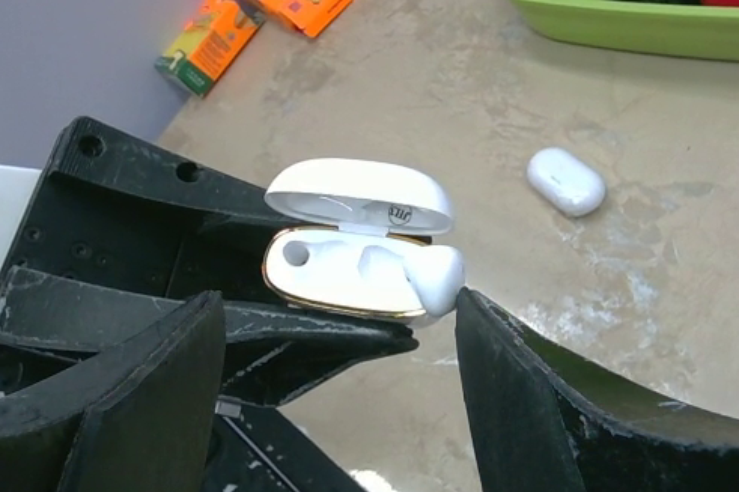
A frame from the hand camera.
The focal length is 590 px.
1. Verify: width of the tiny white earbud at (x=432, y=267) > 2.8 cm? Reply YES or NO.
NO
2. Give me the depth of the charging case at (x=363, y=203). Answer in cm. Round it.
I'd say 16 cm.
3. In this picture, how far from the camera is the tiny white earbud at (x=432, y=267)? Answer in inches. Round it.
The tiny white earbud at (x=432, y=267) sits about 6 in away.
